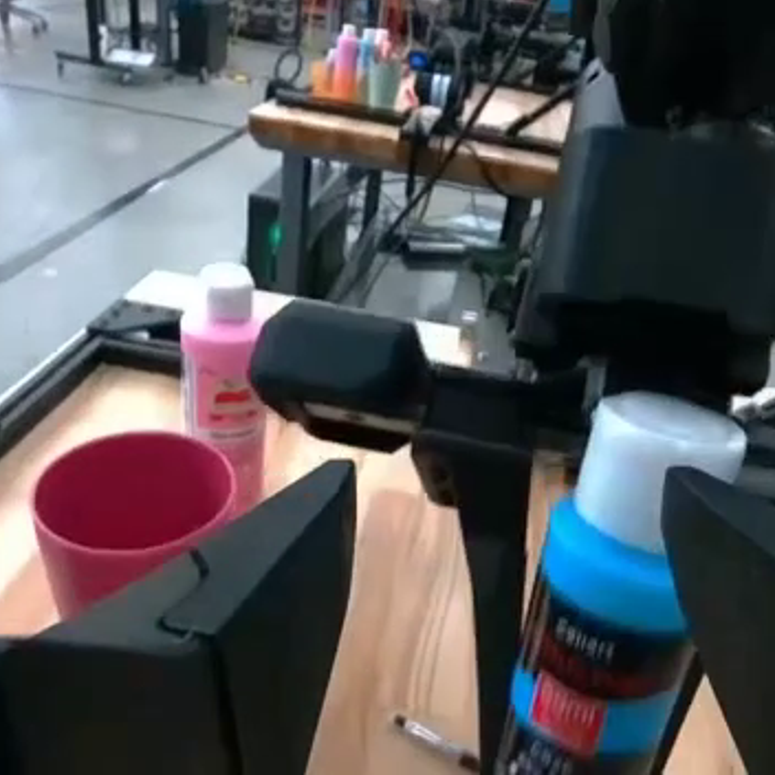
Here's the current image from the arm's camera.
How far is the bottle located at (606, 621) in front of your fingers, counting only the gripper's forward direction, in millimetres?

12mm

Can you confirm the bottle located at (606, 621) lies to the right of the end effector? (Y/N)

Y

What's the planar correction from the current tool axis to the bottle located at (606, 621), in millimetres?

right 19mm; down 31mm

